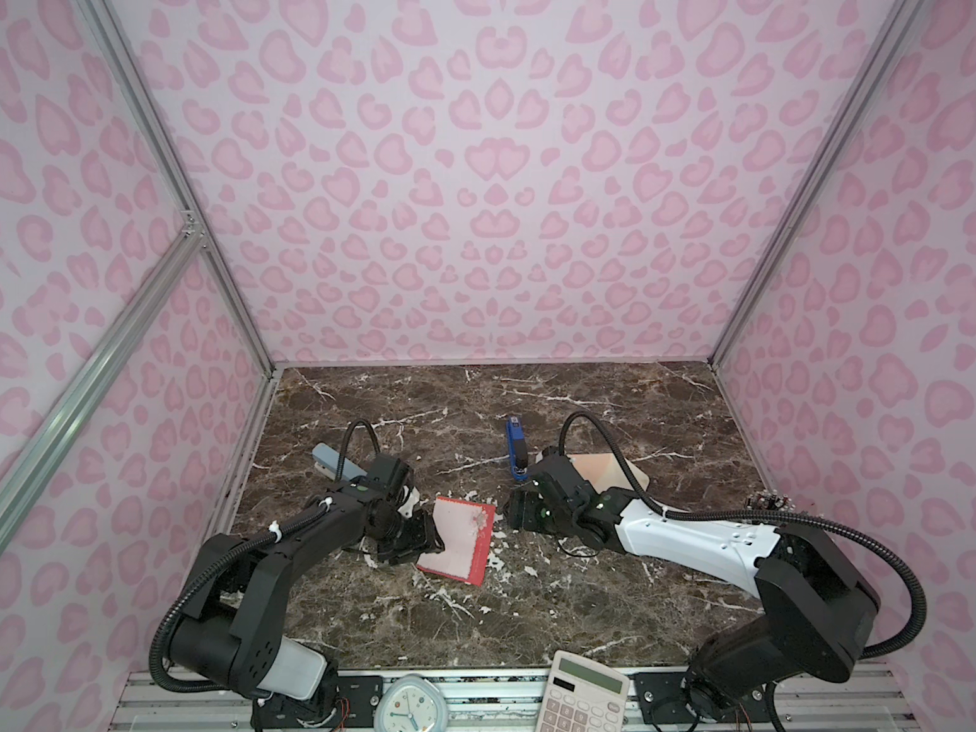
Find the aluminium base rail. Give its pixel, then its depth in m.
(490, 703), 0.755 m
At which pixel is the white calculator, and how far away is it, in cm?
(582, 710), 72.1 cm
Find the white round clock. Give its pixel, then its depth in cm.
(411, 714), 71.3 cm
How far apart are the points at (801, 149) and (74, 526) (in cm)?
136.2
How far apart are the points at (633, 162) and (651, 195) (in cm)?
8.4
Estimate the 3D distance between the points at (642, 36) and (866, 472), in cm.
82.6
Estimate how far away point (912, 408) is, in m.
0.74
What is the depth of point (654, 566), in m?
0.89
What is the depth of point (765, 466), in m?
1.07
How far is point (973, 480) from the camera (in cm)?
65.0
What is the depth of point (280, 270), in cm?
106.4
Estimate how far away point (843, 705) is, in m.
0.75
